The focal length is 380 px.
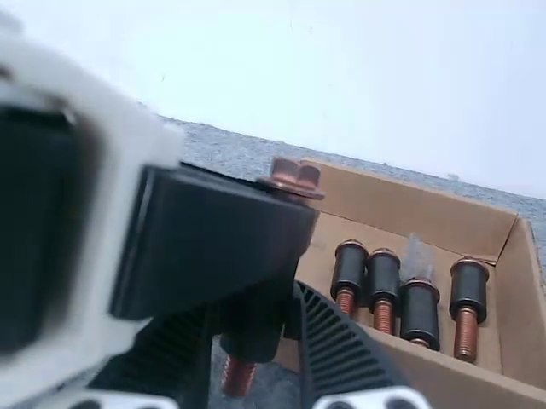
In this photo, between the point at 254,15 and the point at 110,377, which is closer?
the point at 110,377

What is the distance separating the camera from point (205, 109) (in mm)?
490

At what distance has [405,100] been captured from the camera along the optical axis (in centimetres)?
39.2

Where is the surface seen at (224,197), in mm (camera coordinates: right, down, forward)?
(-10, -1, 70)

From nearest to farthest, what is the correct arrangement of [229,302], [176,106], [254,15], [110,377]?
1. [110,377]
2. [229,302]
3. [254,15]
4. [176,106]

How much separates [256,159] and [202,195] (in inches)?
13.59

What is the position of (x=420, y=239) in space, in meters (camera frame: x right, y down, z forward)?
(0.100, 0.024, 0.278)

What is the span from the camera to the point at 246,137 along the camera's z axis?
1.544 ft

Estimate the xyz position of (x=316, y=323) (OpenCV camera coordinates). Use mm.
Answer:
(9, 31, 101)

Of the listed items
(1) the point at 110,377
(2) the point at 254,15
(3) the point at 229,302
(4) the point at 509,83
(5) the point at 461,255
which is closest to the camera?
(1) the point at 110,377

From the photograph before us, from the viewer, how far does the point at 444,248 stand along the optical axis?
0.27 metres

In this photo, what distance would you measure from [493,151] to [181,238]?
0.39m

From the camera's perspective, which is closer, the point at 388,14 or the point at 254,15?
the point at 388,14

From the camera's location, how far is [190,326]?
0.09 m

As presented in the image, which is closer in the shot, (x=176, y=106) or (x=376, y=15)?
(x=376, y=15)

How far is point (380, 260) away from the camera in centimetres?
22.6

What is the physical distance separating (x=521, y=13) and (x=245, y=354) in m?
0.37

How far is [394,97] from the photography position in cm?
39.6

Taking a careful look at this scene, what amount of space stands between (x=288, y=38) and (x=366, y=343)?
38.6 cm

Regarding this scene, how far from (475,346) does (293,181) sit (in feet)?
0.46

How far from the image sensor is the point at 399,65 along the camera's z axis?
0.38m

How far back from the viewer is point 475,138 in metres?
0.38

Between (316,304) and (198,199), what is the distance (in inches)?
2.35
